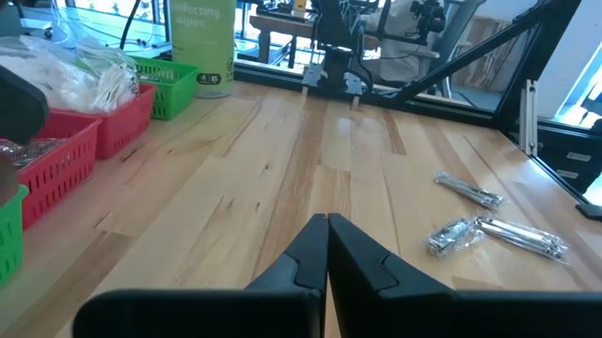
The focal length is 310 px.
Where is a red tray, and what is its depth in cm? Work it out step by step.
Position in the image: (61, 169)
Edges: (26, 228), (83, 116)
Apparent size = √((83 − 26)² + (228 − 116)²) = 126 px
Real size ≈ 11.0 cm
Depth = focal length × real size / apparent size = 310 × 11.0 / 126 = 27.1 cm
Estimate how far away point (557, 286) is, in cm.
27.1
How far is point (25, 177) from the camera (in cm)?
20.9
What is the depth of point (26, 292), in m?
0.194
